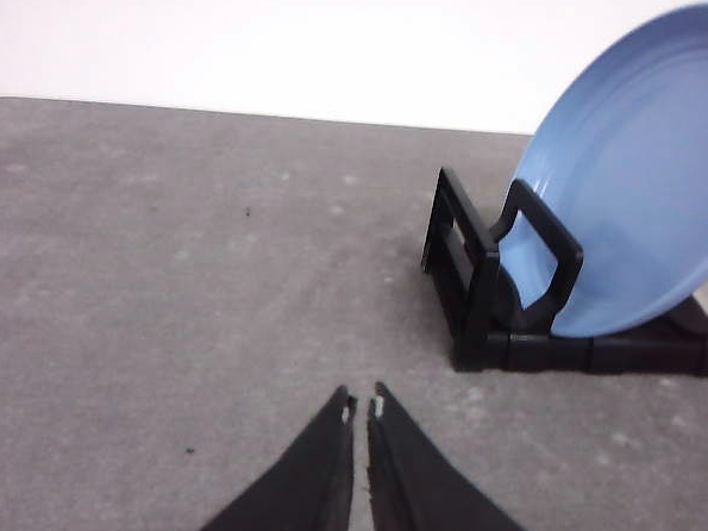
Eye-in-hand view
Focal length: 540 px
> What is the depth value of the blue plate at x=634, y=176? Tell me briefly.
Close to 13.4 inches.
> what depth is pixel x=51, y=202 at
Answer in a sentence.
The camera is 17.4 inches from pixel x=51, y=202.
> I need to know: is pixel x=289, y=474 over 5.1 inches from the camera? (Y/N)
N
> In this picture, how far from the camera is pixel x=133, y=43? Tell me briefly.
Close to 25.3 inches.
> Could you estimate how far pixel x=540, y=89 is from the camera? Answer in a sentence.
Pixel x=540, y=89 sits about 27.5 inches away.
